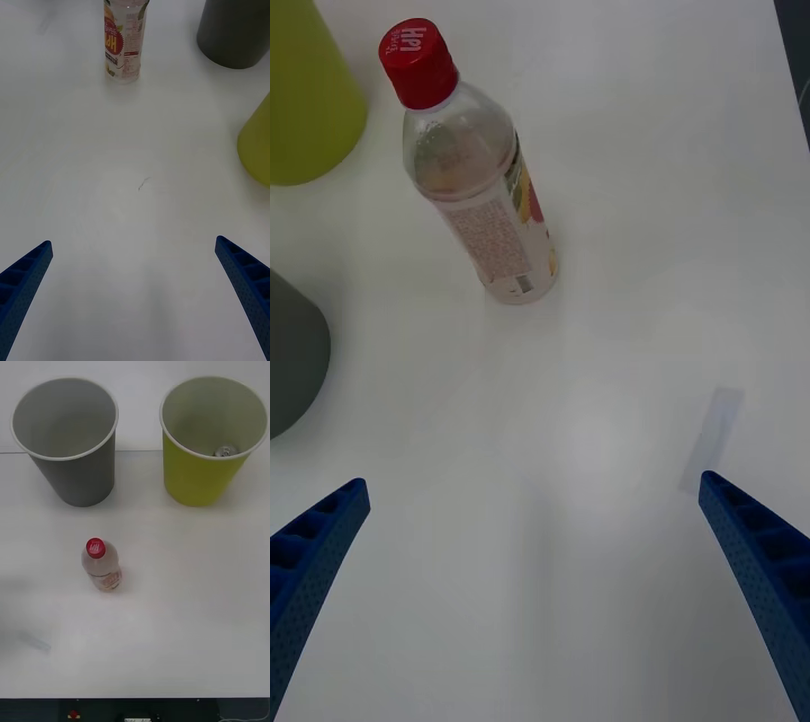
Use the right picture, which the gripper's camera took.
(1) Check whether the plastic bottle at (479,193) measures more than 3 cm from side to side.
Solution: yes
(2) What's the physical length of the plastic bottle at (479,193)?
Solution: My estimate is 19.9 cm.
